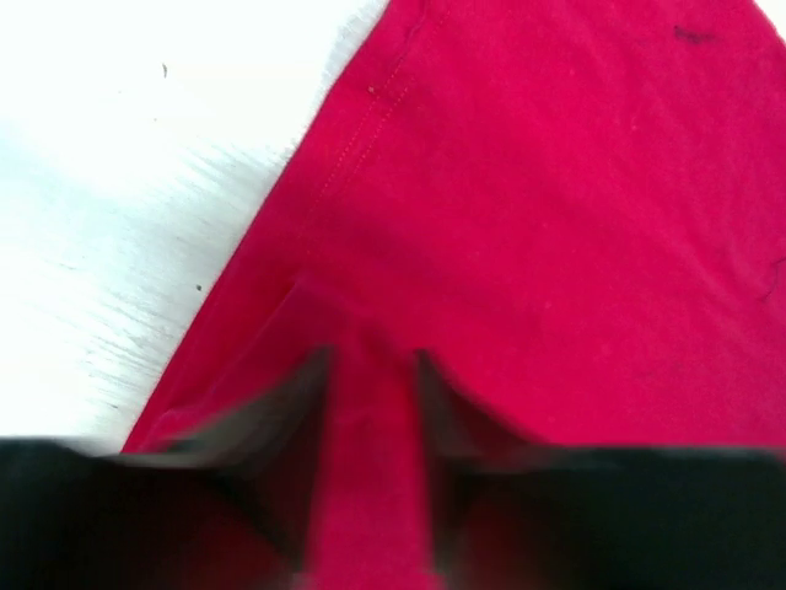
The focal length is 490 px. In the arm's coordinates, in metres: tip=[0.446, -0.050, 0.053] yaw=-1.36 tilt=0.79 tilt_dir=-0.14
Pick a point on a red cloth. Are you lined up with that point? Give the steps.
Red cloth: pixel (553, 221)
Spot straight below the gripper: (346, 331)
Error right in the image ~ 0.088 m
Error up in the image ~ 0.043 m
Image right, in the arm's axes = (cos(yaw), sin(yaw)) = (cos(-1.36), sin(-1.36)) = (0.209, -0.978)
Image up, in the arm's axes = (-sin(yaw), cos(yaw)) = (0.978, 0.209)
Move = error right * image right + error up * image up = 0.088 * (0.209, -0.978) + 0.043 * (0.978, 0.209) = (0.060, -0.077) m
Goal = tip + move = (0.446, -0.050) + (0.060, -0.077) = (0.506, -0.127) m
Distance to move = sqrt(0.060**2 + (-0.077)**2) = 0.098 m
Lined up (within 0.02 m)? 0.098 >= 0.02, so no
